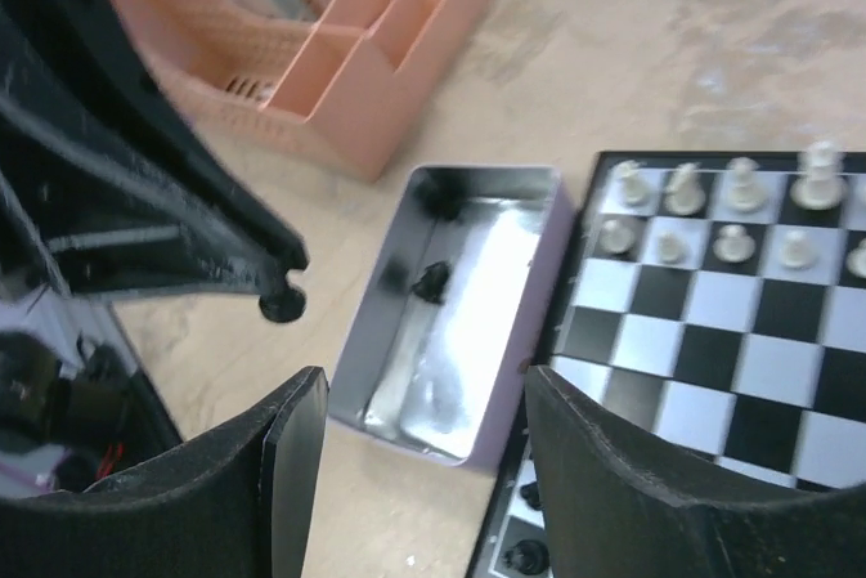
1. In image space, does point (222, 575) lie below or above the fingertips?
below
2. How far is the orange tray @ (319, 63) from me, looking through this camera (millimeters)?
471 mm
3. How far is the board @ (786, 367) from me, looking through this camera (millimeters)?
271 mm
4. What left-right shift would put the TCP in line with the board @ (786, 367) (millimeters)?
right: 175 mm
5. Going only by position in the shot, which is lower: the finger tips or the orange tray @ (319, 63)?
the finger tips
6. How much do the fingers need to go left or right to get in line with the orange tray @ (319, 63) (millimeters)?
left: 93 mm
